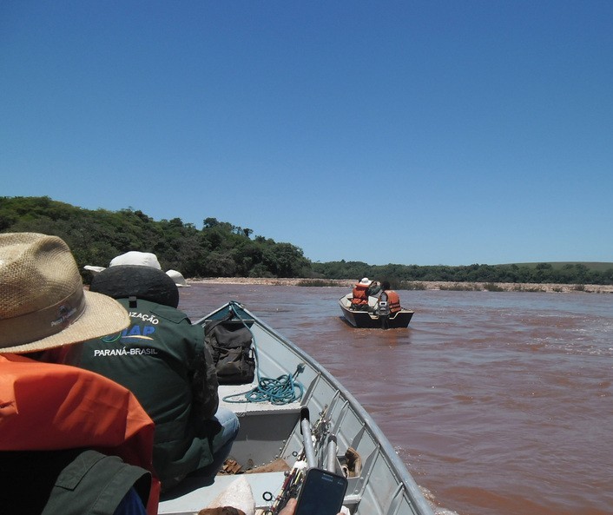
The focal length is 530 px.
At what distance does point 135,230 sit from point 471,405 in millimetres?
41321

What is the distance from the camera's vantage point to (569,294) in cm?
4450

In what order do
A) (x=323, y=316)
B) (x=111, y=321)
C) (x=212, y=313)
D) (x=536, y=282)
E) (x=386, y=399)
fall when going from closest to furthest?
(x=111, y=321) < (x=212, y=313) < (x=386, y=399) < (x=323, y=316) < (x=536, y=282)

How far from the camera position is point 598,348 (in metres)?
12.3

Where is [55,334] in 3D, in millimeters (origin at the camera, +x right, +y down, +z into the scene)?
(-501, 154, 1049)

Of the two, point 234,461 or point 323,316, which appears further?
point 323,316

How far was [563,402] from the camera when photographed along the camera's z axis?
7.50m

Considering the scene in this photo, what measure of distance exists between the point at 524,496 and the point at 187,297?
23920mm

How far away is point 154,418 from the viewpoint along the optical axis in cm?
211

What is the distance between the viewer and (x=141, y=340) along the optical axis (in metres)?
2.10

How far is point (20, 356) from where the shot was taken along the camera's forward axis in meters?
1.00

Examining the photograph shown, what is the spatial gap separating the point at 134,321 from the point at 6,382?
1290 millimetres

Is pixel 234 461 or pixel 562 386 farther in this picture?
pixel 562 386

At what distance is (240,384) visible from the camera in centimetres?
451

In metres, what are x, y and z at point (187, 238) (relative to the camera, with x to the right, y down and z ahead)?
(-11.42, -1.84, 50.69)

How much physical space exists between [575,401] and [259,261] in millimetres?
49269

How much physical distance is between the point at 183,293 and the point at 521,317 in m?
18.0

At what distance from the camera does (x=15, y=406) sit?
2.84 ft

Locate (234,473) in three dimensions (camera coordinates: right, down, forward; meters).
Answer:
(-0.46, 1.38, 3.36)

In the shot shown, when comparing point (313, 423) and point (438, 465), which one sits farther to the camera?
point (438, 465)

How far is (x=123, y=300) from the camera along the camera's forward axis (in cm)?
224

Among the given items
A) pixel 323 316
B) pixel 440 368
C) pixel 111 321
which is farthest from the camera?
pixel 323 316

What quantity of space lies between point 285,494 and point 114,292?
1179 mm
